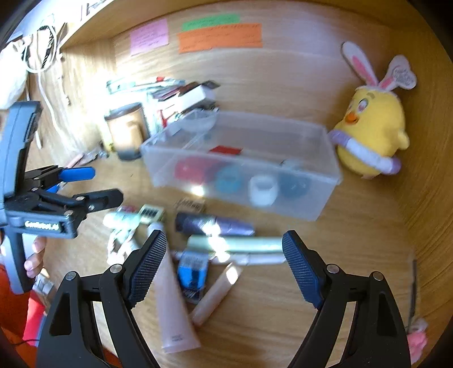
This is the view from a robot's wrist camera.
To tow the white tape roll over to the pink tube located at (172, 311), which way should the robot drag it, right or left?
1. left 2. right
1
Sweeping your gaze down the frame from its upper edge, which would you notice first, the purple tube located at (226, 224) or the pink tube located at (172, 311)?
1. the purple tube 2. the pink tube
1
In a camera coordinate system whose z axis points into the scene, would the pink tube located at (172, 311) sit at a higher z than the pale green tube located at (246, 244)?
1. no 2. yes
1
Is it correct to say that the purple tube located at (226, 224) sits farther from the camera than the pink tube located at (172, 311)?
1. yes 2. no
1
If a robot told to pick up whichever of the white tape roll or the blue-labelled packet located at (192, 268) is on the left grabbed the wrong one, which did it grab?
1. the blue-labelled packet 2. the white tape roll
2
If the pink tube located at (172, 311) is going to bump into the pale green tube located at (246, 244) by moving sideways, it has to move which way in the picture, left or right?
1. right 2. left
1
